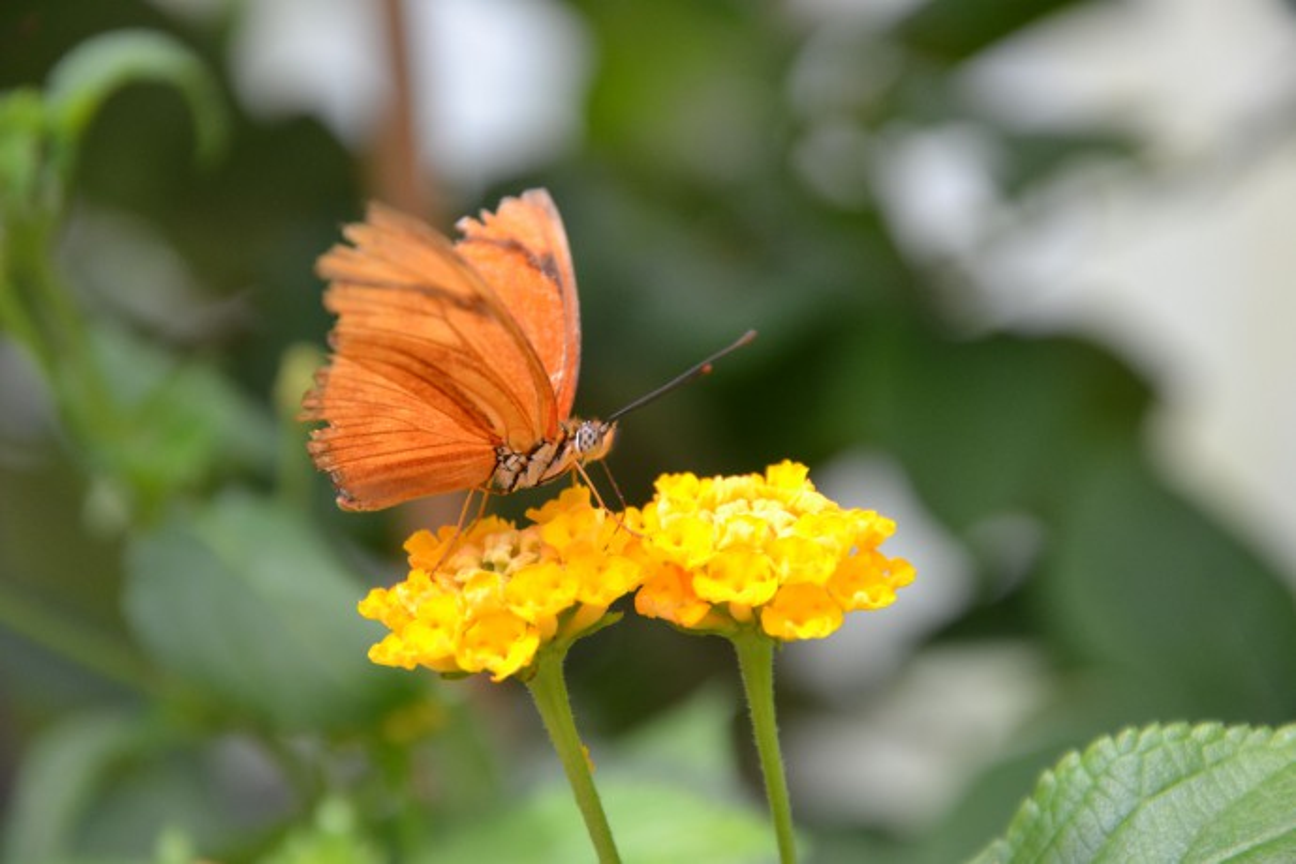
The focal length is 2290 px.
[request] Depth reading at the orange butterfly at pixel (453, 359)? No need to be exact. Tell me briefly.
[reply] Roughly 236mm from the viewpoint.
[request] Let me know the depth of the green leaf at pixel (258, 615). No need to be exact. Answer in a sentence.
[reply] It's about 346mm away.
[request] Estimate the camera's range to the yellow flower cluster at pixel (506, 588). No need to be exact. Answer in a sentence.
[reply] It's 233mm away.
[request] More than 780mm between the camera and the point at (248, 656)? Return a boolean.
[reply] False
